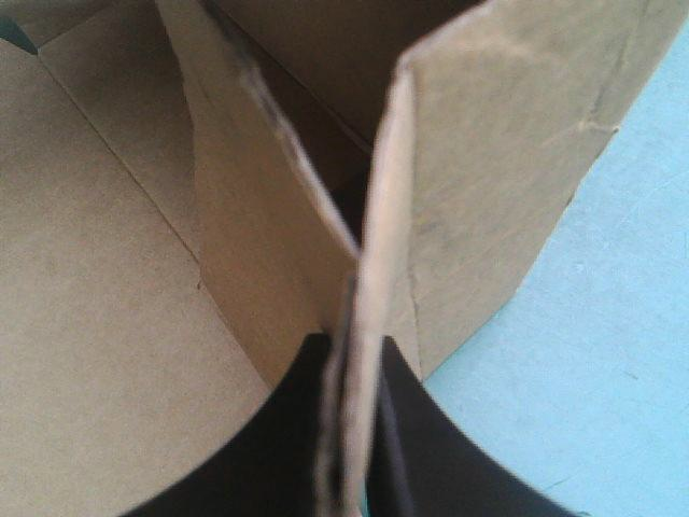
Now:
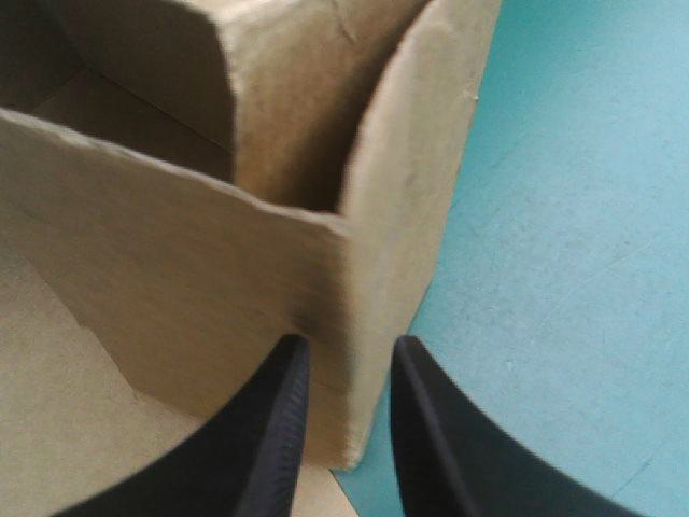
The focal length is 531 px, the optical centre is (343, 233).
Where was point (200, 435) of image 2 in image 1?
on the gripper
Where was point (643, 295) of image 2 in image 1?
out of view
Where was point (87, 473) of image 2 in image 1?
[129, 361]
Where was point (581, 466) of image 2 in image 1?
[665, 378]
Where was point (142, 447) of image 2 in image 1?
[188, 337]
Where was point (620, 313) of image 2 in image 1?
out of view
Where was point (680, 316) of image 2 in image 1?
out of view
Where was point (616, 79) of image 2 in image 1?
out of view
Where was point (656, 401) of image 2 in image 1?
out of view
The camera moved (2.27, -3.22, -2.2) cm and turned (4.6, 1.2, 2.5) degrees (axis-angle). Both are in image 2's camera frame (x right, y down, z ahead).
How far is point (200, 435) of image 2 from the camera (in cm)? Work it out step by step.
In image 1: it moves with the camera, so can't triangulate
Estimated depth ≈ 7.8 cm
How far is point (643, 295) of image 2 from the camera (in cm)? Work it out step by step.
In image 1: out of view, so can't triangulate
Estimated depth ≈ 26.5 cm
